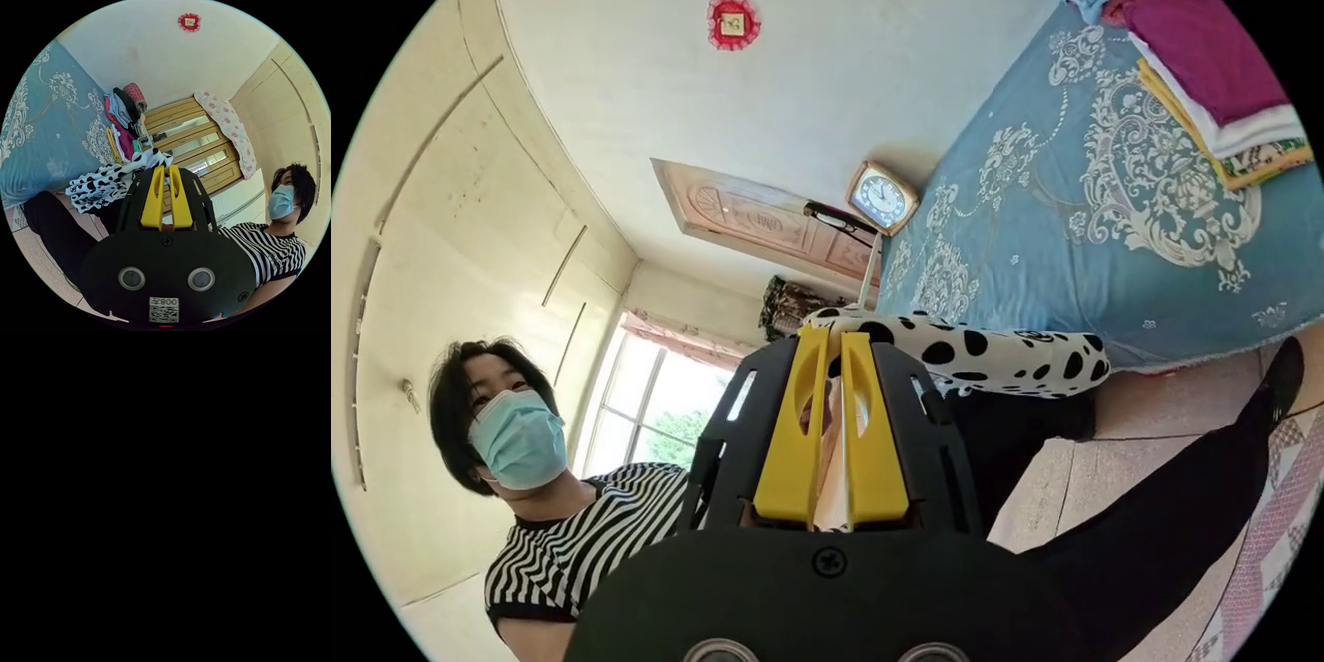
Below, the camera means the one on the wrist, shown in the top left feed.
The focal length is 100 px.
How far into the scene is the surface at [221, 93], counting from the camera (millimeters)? about 2012 millimeters
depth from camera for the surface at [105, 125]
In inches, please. about 32.2 inches
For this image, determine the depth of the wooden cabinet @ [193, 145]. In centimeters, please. about 196.0 centimeters
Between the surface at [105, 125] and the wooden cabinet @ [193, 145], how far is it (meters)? about 1.647 meters
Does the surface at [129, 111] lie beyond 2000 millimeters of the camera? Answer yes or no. no
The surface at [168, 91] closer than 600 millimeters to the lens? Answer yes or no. no
